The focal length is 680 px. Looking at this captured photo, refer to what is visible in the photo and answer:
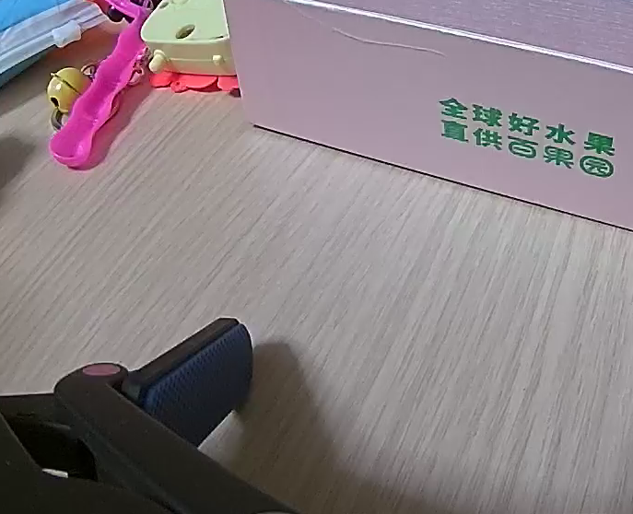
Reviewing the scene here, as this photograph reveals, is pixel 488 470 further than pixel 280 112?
No

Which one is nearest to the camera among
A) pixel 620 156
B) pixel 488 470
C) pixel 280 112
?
pixel 488 470

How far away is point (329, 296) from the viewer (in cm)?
17.5

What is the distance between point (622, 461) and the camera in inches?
5.12

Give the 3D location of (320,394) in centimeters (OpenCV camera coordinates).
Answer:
(0.0, 3.1, 15.5)

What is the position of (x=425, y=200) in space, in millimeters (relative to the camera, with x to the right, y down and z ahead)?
(31, -16, 193)

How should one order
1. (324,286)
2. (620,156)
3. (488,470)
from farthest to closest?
(324,286)
(620,156)
(488,470)

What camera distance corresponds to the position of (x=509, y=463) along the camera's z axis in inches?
5.33

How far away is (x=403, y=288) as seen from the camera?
6.80 inches

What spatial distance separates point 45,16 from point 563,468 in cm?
25.0

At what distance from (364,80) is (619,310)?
0.092 meters

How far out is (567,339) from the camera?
154 mm

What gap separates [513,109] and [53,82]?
6.68 inches

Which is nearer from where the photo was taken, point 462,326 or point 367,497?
point 367,497

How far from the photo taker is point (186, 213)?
20.4 centimetres

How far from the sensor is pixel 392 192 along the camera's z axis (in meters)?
0.197

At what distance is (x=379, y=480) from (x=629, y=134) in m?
0.099

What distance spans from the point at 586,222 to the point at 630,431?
65 millimetres

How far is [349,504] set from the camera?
0.444ft

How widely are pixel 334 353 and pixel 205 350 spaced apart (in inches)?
2.10

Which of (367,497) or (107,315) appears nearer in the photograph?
(367,497)

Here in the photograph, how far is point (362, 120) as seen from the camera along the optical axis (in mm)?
197

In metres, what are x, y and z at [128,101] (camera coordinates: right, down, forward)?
(-0.073, -0.056, 0.253)
